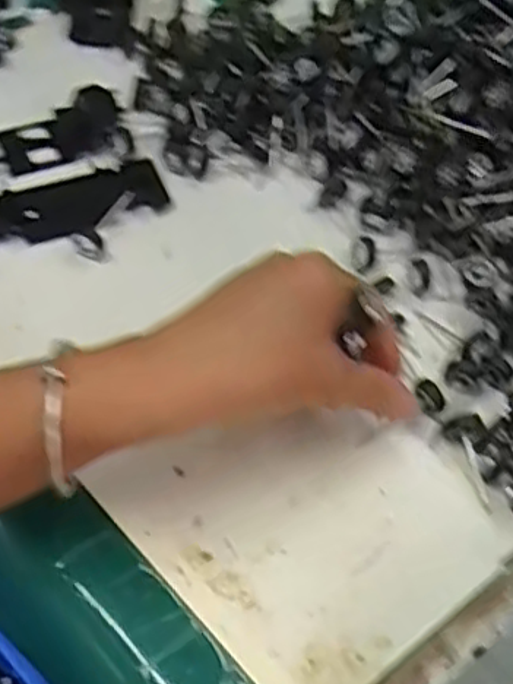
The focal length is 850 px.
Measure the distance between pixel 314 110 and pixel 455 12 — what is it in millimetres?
136

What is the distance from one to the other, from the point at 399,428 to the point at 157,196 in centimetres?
21.1

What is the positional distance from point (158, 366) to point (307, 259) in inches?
3.26

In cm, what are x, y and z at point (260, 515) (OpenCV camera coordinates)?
(0.2, 8.1, 39.1)

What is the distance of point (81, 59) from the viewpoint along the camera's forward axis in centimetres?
60.0

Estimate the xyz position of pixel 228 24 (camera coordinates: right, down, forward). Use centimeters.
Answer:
(-2.0, -23.1, 63.1)

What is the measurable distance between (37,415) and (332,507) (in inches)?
5.74

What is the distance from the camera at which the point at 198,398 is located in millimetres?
341

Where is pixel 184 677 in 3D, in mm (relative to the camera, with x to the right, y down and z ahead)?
(-29, 138, 344)

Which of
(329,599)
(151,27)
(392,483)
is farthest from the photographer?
(151,27)

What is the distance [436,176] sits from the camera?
19.81 inches

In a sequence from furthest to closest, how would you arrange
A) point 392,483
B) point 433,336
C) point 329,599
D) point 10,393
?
1. point 433,336
2. point 392,483
3. point 329,599
4. point 10,393

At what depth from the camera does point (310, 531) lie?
38.5cm

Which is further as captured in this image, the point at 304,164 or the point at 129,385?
the point at 304,164

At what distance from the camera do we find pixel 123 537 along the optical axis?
375 mm

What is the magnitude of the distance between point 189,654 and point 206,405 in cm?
10.4

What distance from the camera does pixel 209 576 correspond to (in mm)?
370

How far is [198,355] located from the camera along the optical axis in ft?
1.127

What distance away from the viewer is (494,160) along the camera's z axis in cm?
51.9

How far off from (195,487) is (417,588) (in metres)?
0.112

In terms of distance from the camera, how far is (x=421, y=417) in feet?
1.383

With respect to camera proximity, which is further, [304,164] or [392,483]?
[304,164]

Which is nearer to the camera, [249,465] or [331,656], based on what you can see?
[331,656]
